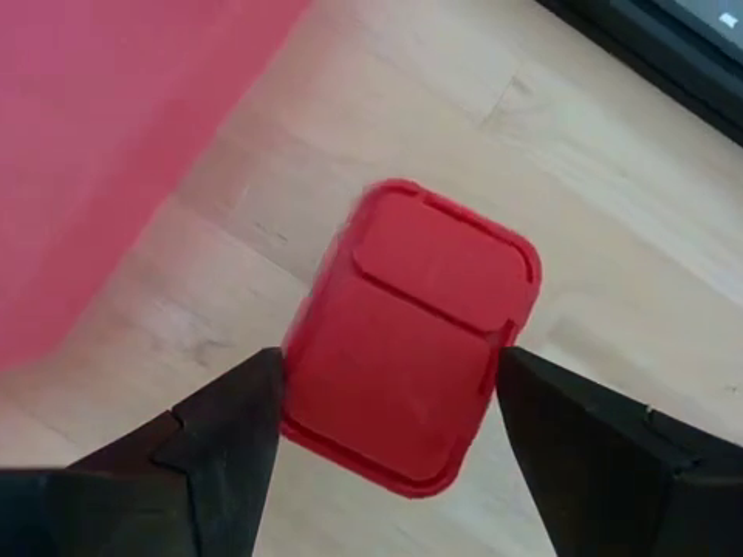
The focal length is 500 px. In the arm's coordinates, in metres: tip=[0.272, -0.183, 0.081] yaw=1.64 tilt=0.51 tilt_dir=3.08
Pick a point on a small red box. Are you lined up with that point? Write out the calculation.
Small red box: at (407, 359)
Spot straight below the gripper: (388, 365)
Error right in the picture ≈ 0.004 m
Error up in the picture ≈ 0.001 m
Picture right, in the arm's axes = (cos(yaw), sin(yaw)) = (cos(1.64), sin(1.64)) = (-0.069, 0.998)
Picture up, in the arm's axes = (-sin(yaw), cos(yaw)) = (-0.998, -0.069)
Move = error right × picture right + error up × picture up = 0.004 × (-0.069, 0.998) + 0.001 × (-0.998, -0.069) = (-0.001, 0.004) m
Goal = tip + move = (0.272, -0.183) + (-0.001, 0.004) = (0.271, -0.179) m
Length of the move = √((-0.001)² + 0.004²) = 0.004 m
Lined up (within 0.02 m)? 0.004 < 0.02, so yes
